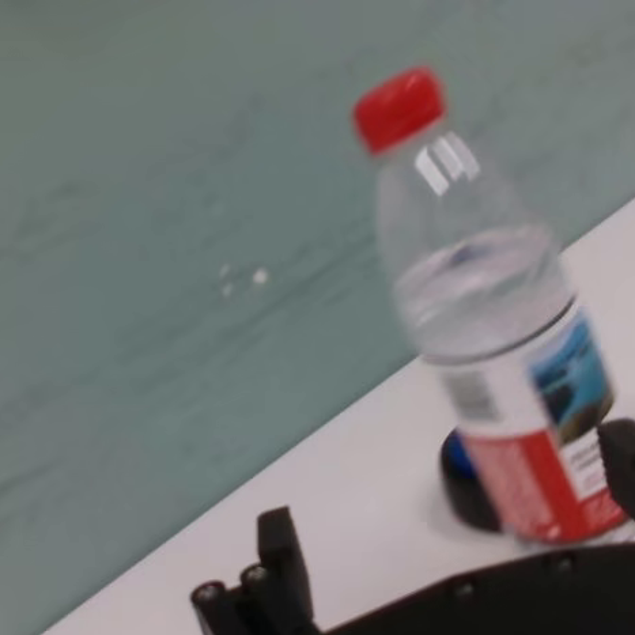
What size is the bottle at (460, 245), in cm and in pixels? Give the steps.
Physical size ≈ 19.6 cm
Edge pixels: (382, 86), (603, 534)
Apparent size = √((603 - 382)² + (534 - 86)²) = 500 px
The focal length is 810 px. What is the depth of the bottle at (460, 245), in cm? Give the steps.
Distance = focal length × physical size / apparent size = 810 × 19.6 / 500 = 31.8 cm
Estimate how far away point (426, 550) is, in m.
0.436
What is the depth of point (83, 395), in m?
0.550
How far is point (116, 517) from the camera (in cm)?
57.0
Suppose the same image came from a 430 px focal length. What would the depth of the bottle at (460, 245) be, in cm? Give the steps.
Distance = focal length × physical size / apparent size = 430 × 19.6 / 500 = 16.9 cm
